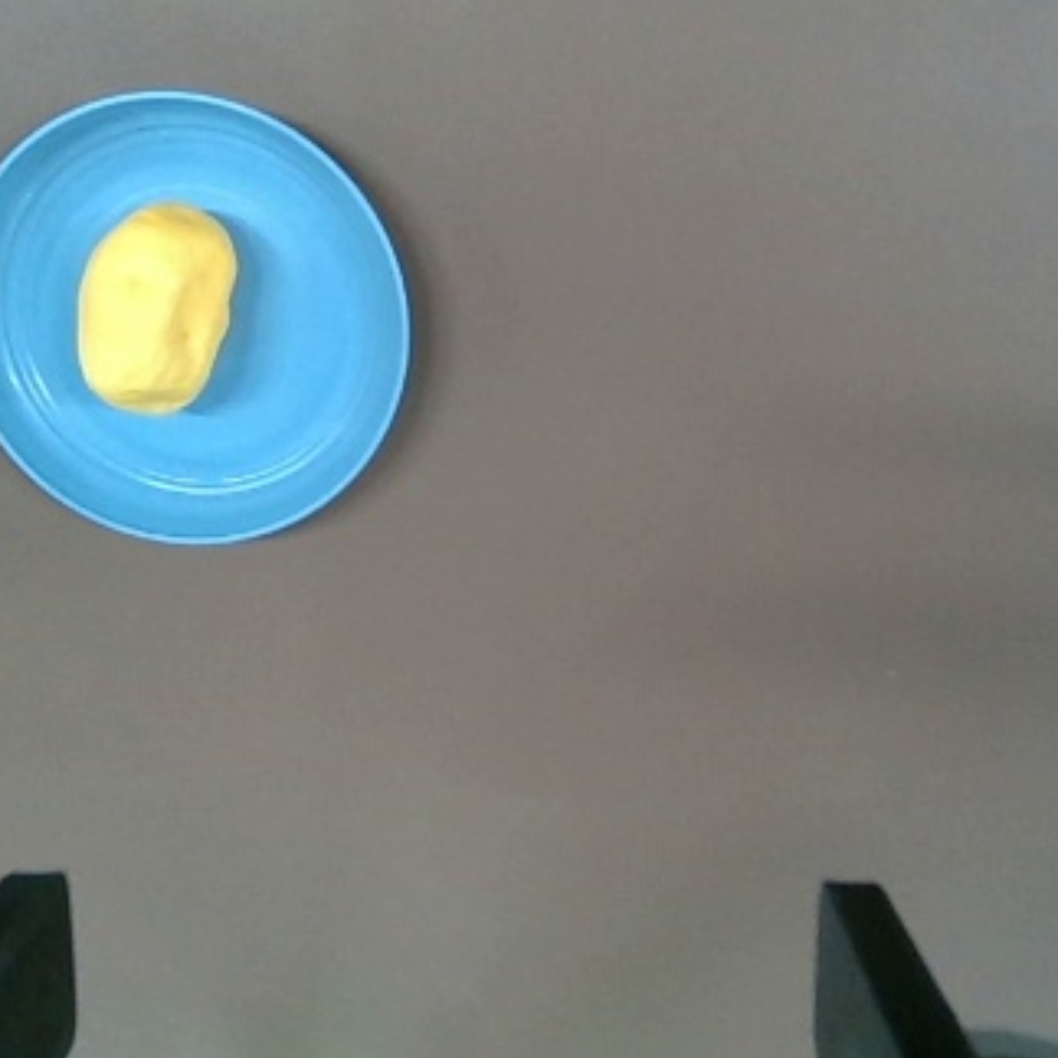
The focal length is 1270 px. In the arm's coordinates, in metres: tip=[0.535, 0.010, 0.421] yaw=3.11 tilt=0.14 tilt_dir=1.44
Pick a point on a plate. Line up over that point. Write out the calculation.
Plate: pixel (289, 417)
Where the gripper would land: (520, 345)
Gap right in the image: about -0.106 m
Gap up in the image: about -0.031 m
Image right, in the arm's axes = (cos(yaw), sin(yaw)) = (cos(3.11), sin(3.11)) = (-1.000, 0.032)
Image up, in the arm's axes = (-sin(yaw), cos(yaw)) = (-0.032, -1.000)
Move = gap right * image right + gap up * image up = -0.106 * (-1.000, 0.032) + (-0.031) * (-0.032, -1.000) = (0.107, 0.028) m
Target = tip + move = (0.535, 0.010) + (0.107, 0.028) = (0.642, 0.038) m
Length of the move = sqrt(0.107^2 + 0.028^2) = 0.111 m
Lined up to begin with (within 0.02 m)? 0.111 >= 0.02, so no
